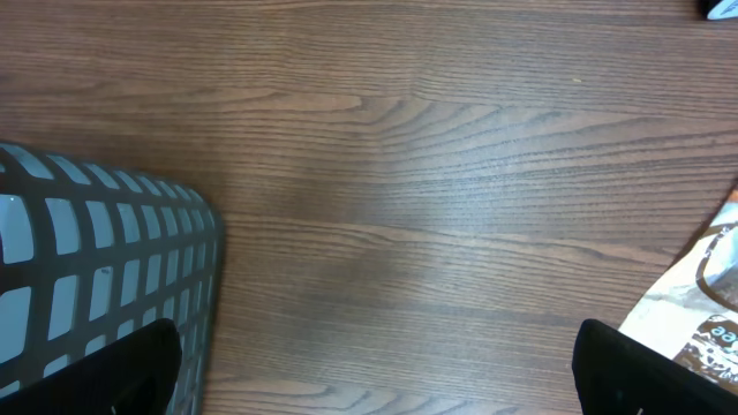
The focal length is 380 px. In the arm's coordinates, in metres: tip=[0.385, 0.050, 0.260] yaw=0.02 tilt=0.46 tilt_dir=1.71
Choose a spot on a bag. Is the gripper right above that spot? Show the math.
Bag: at (706, 302)
Going straight down, the gripper lands at: (385, 243)
Error right in the image ~ 0.295 m
Error up in the image ~ -0.051 m
Image right, in the arm's axes = (cos(yaw), sin(yaw)) = (cos(0.02), sin(0.02)) = (1.000, 0.020)
Image up, in the arm's axes = (-sin(yaw), cos(yaw)) = (-0.020, 1.000)
Move = error right * image right + error up * image up = 0.295 * (1.000, 0.020) + (-0.051) * (-0.020, 1.000) = (0.296, -0.045) m
New position = tip + move = (0.385, 0.050) + (0.296, -0.045) = (0.681, 0.005) m
Distance to move = sqrt(0.296**2 + (-0.045)**2) = 0.299 m
Lined up (within 0.02 m)? 0.299 >= 0.02, so no
